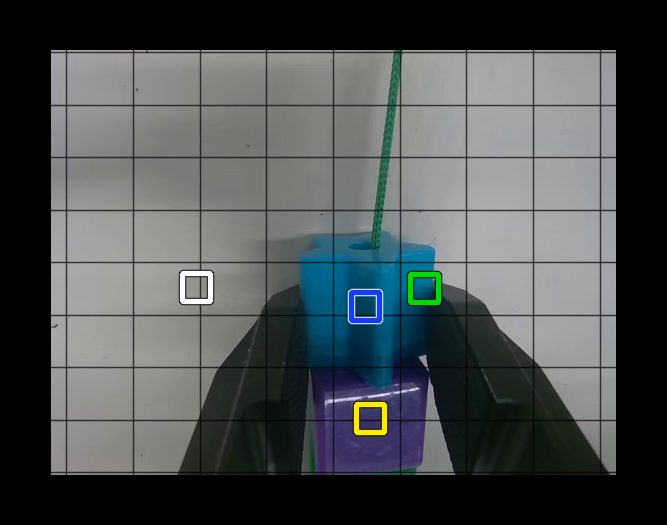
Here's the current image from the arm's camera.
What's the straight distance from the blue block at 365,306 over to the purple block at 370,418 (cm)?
Roughly 2.8 cm in a straight line.
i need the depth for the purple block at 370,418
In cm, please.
Roughly 8.3 cm.
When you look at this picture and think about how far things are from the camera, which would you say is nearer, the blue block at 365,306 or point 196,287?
The blue block at 365,306 is closer to the camera.
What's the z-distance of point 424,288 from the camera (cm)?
Looks like 8.3 cm.
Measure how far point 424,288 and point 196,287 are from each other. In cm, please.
Approximately 7.0 cm.
